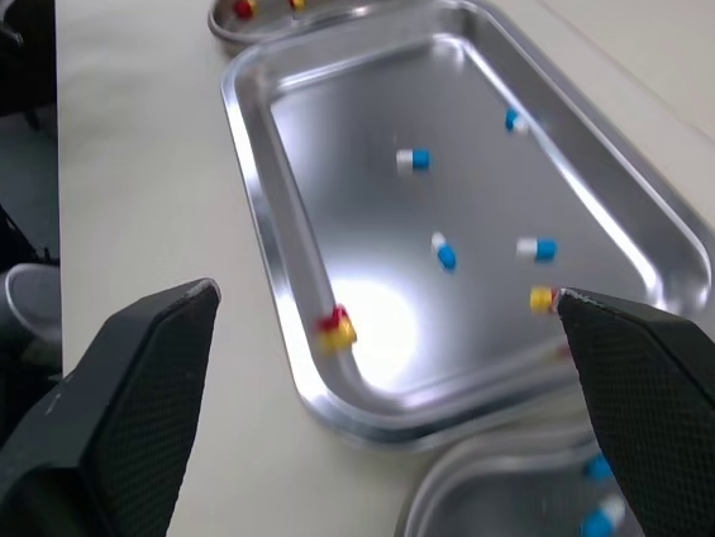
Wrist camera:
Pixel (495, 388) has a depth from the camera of 21.2 cm.
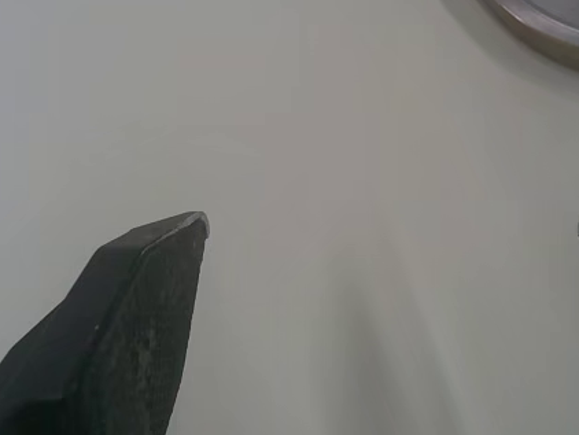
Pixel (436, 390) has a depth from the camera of 16.4 cm.
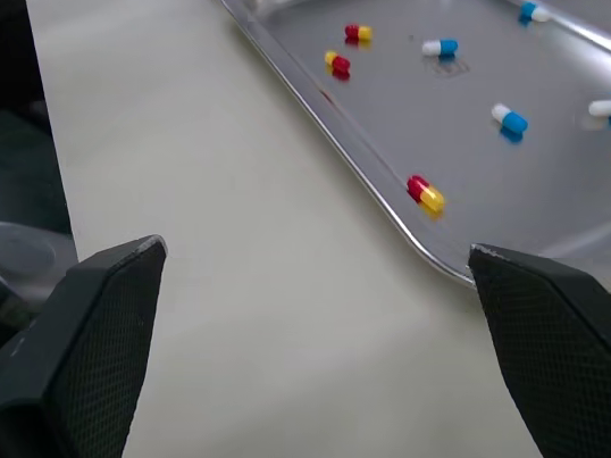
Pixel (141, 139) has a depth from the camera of 24.4 cm.
